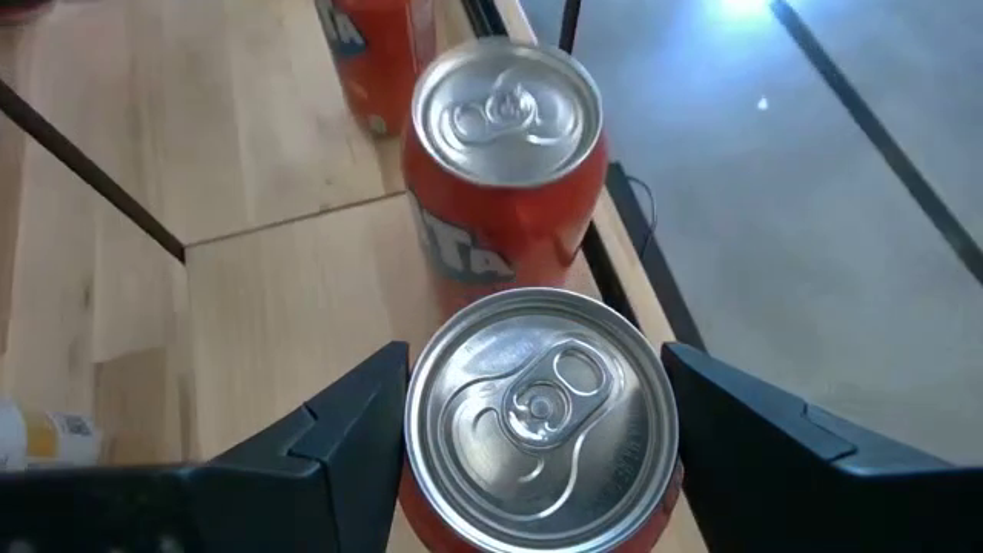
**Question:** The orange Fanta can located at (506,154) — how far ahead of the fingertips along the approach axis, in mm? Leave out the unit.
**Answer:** 45

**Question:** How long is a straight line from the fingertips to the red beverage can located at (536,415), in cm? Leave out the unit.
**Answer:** 1.7

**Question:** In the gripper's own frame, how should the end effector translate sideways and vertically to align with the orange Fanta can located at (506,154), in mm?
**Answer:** left by 9, then up by 39

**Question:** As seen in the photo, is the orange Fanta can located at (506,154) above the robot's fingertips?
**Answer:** yes

